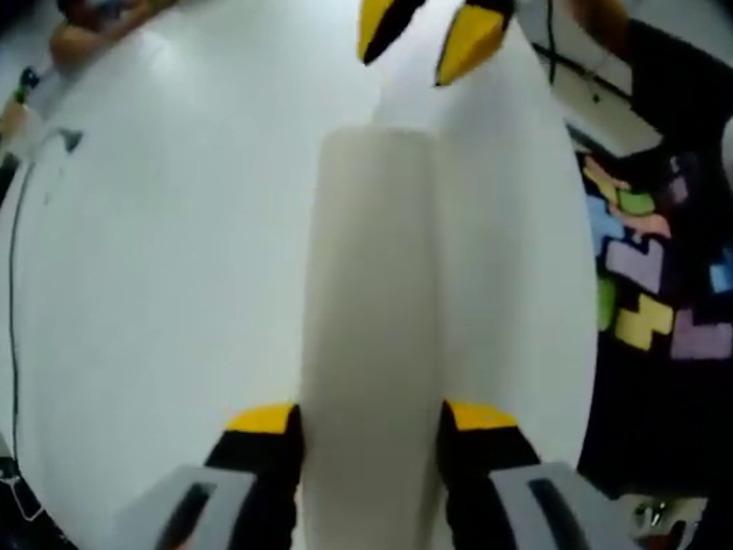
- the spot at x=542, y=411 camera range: 0.12 meters
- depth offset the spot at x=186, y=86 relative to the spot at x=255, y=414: 0.12 meters
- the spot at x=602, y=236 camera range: 0.16 meters
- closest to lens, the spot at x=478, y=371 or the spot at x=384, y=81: The spot at x=478, y=371
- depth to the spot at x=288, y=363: 0.13 meters
